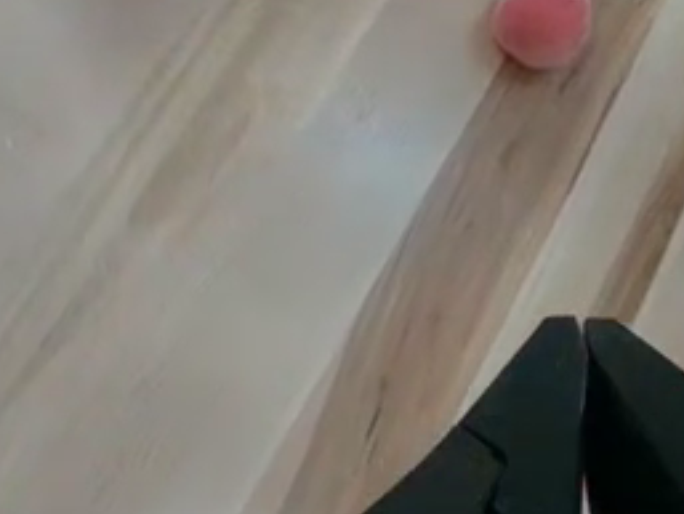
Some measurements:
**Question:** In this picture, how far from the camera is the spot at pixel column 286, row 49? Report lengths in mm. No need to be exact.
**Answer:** 270 mm

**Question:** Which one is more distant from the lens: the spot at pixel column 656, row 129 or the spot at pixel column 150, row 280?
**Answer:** The spot at pixel column 656, row 129

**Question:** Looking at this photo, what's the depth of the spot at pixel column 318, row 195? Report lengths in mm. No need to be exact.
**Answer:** 266 mm

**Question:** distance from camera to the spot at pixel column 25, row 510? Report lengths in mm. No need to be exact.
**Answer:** 236 mm

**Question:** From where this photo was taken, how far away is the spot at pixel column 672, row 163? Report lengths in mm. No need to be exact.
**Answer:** 304 mm

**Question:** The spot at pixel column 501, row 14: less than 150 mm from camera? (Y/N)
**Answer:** N

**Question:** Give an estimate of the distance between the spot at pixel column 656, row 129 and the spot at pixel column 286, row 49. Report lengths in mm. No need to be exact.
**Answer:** 137 mm

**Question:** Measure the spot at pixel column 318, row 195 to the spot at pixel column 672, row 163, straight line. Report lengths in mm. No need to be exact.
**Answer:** 135 mm

